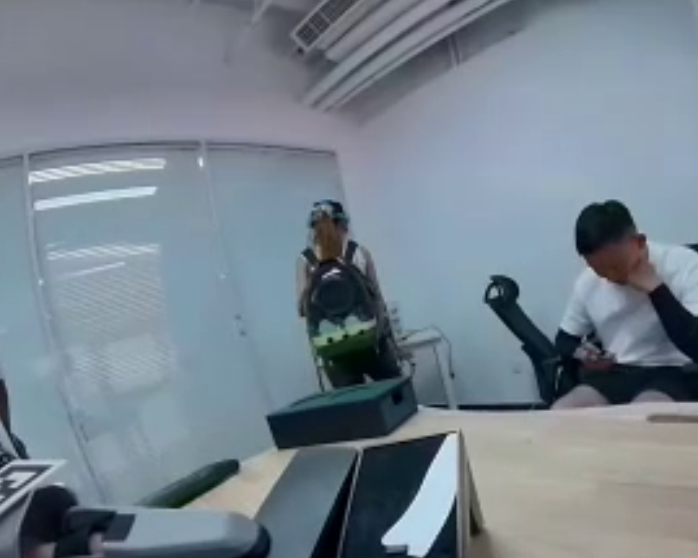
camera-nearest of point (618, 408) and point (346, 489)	point (346, 489)
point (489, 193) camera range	2.7 meters
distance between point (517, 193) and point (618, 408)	2.3 meters
